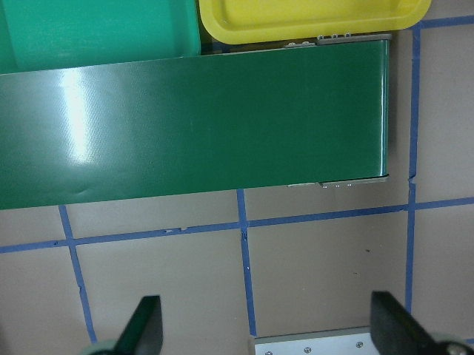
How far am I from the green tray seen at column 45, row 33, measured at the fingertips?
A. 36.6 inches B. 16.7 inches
B
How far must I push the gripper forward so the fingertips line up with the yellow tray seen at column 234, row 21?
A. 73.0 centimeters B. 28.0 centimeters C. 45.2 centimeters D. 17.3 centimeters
B
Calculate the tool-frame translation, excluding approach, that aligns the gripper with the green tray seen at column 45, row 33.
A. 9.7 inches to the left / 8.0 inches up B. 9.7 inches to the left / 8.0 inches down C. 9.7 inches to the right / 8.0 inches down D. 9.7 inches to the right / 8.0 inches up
A
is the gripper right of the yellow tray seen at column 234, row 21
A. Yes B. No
A
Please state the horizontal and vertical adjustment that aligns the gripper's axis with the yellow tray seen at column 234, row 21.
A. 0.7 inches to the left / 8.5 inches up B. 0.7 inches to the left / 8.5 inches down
A
